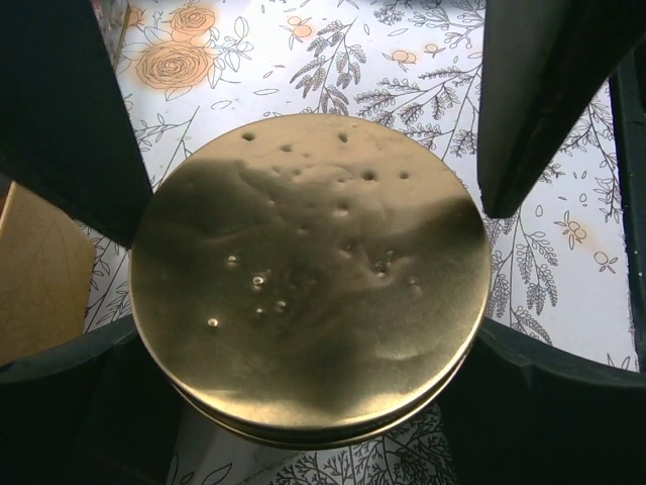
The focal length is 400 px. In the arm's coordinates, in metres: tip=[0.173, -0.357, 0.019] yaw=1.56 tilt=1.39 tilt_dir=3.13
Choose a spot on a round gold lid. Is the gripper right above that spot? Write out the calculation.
Round gold lid: at (310, 272)
Where the gripper would land: (311, 294)
Gap right in the picture ≈ -0.001 m
Gap up in the picture ≈ -0.021 m (measured parallel to the ground, though from here the point appears above the landing spot)
Picture right, in the arm's axes = (cos(yaw), sin(yaw)) = (cos(1.56), sin(1.56)) = (0.011, 1.000)
Picture up, in the arm's axes = (-sin(yaw), cos(yaw)) = (-1.000, 0.011)
Move = gap right · picture right + gap up · picture up = -0.001 · (0.011, 1.000) + (-0.021) · (-1.000, 0.011) = (0.021, -0.001) m
New position = tip + move = (0.173, -0.357) + (0.021, -0.001) = (0.194, -0.358) m
Length of the move = √(0.021² + (-0.001)²) = 0.021 m
Lined up (within 0.02 m)? 0.021 ≥ 0.02, so no
